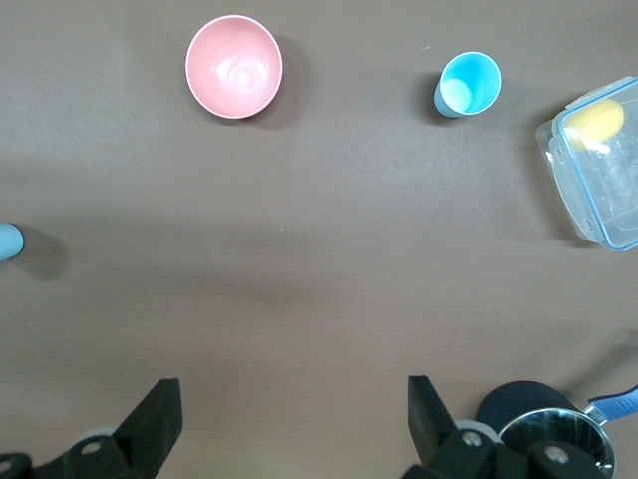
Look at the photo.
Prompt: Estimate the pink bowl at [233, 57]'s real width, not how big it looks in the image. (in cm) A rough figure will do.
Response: roughly 13 cm

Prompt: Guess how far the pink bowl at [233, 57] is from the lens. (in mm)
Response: Somewhere near 557 mm.

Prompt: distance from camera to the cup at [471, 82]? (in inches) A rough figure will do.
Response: Looks like 21 in.

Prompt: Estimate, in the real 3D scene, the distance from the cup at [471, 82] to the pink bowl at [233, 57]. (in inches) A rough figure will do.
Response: Around 13 in, point to point.

